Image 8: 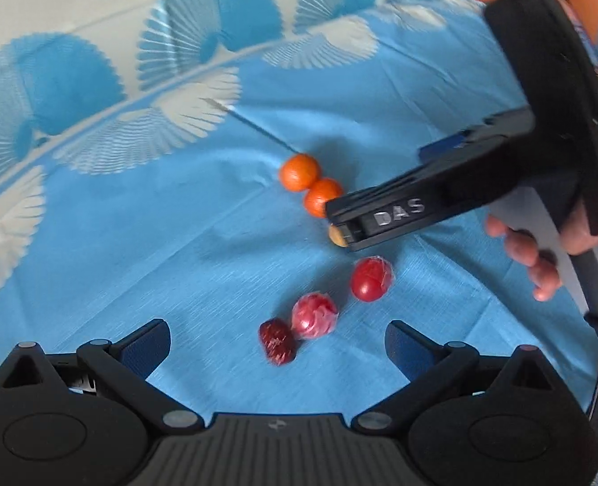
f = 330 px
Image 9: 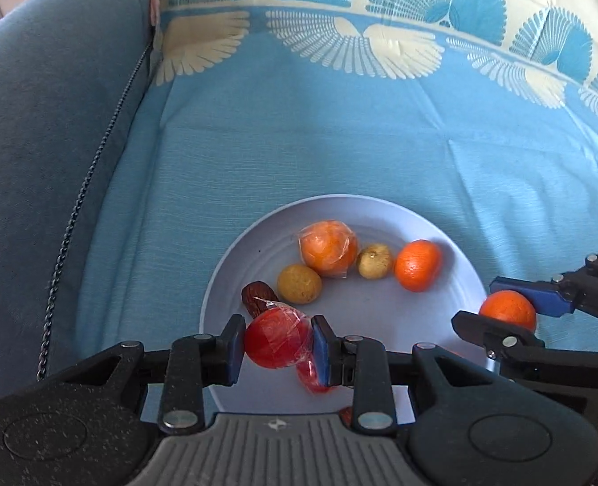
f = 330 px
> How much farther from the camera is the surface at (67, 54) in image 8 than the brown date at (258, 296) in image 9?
3.1 inches
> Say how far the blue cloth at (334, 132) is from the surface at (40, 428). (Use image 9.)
12.5 inches
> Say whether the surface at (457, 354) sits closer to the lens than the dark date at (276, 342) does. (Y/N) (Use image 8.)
Y
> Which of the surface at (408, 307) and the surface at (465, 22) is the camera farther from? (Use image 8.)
the surface at (465, 22)
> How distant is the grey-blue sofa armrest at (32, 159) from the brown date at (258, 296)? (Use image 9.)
7.0 inches
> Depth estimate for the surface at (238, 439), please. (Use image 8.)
2.1 inches
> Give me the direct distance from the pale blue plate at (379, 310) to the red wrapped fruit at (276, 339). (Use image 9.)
4.3 inches
